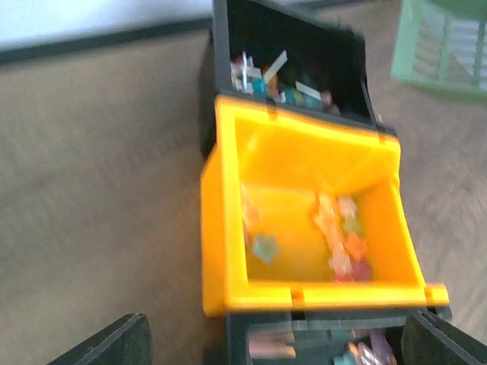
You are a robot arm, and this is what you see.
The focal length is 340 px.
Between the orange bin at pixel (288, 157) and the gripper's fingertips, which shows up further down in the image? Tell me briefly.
In the image, the gripper's fingertips appear further down.
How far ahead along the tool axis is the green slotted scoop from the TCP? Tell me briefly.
Something like 198 mm.
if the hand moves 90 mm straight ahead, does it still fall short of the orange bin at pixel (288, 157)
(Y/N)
Y
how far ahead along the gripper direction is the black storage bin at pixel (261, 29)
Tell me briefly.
Approximately 251 mm.
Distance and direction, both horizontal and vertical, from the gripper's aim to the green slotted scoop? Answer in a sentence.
Move the gripper 137 mm right and 74 mm up.
